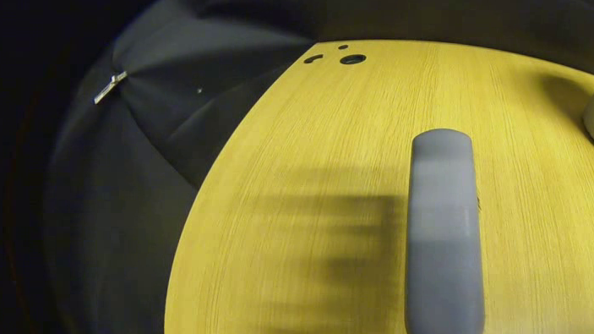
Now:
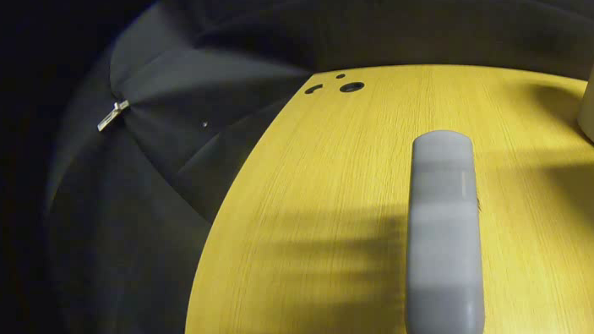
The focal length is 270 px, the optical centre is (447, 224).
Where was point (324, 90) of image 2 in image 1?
[323, 61]
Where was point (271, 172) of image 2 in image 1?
[260, 145]
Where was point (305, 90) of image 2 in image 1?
[304, 59]
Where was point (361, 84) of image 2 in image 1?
[362, 57]
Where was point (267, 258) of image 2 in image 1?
[249, 237]
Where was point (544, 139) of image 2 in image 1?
[546, 132]
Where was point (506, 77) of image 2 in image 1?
[516, 63]
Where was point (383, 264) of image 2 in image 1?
[368, 252]
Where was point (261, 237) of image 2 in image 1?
[244, 214]
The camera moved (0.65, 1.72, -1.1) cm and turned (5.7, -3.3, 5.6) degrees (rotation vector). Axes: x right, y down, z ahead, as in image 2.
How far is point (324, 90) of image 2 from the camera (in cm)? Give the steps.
Same point in image 1: (323, 61)
Lens distortion: too large to triangulate
Depth ≈ 47.2 cm
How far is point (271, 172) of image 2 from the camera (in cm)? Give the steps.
Same point in image 1: (260, 145)
Lens distortion: too large to triangulate
Depth ≈ 32.8 cm
